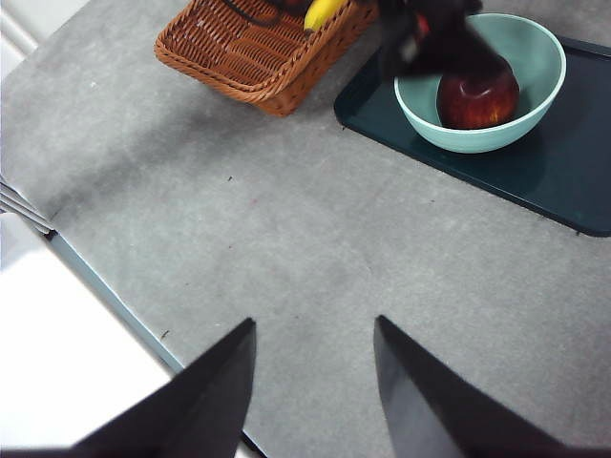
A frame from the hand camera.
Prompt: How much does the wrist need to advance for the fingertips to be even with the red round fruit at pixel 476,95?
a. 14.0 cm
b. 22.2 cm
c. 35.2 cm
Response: b

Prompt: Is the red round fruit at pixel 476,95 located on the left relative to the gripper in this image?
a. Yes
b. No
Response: b

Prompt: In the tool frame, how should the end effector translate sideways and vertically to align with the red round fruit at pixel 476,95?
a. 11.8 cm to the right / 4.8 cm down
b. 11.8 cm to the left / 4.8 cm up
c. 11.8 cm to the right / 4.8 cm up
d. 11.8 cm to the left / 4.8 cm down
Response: c

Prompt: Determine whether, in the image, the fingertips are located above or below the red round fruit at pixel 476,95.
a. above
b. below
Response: b

